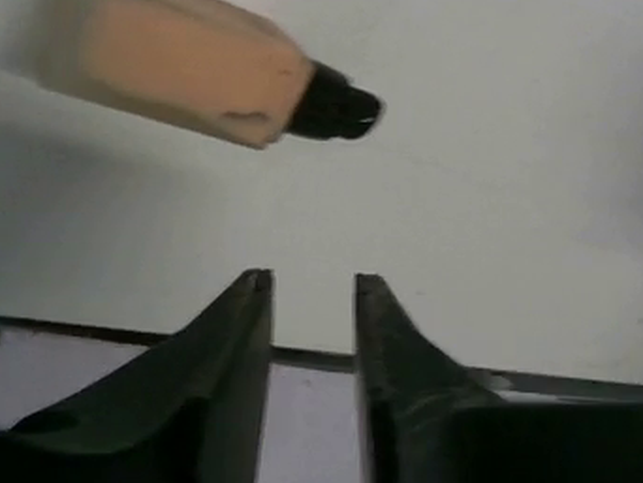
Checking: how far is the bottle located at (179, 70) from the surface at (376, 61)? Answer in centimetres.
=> 8.1 centimeters
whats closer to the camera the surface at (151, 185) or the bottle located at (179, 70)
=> the bottle located at (179, 70)
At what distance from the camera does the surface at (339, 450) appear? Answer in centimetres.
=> 35.1 centimeters
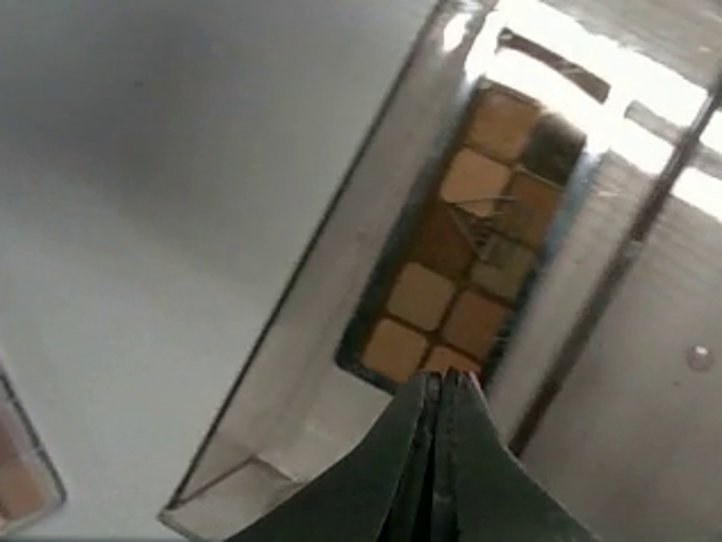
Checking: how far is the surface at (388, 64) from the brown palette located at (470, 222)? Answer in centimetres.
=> 6.1 centimeters
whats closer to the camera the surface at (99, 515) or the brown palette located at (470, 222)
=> the brown palette located at (470, 222)
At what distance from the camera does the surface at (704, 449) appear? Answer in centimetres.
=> 28.2 centimeters
